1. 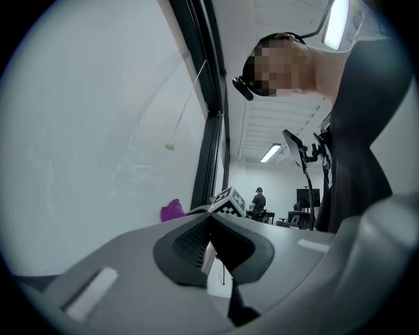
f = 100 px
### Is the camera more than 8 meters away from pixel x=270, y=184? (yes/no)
No

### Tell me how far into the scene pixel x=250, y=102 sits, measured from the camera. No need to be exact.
About 1.5 meters

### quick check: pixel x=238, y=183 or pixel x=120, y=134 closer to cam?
Pixel x=120, y=134

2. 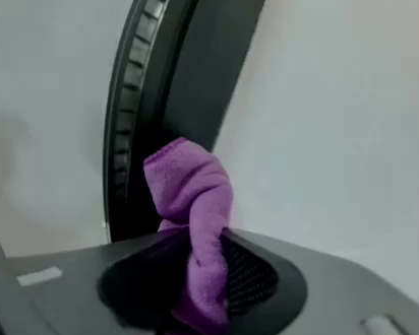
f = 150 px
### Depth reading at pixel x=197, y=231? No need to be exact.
About 0.1 meters

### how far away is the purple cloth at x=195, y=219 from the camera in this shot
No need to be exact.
About 0.1 meters

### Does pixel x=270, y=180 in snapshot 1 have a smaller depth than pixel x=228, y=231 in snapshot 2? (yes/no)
No

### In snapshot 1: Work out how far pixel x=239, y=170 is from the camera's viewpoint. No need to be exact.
About 3.8 meters

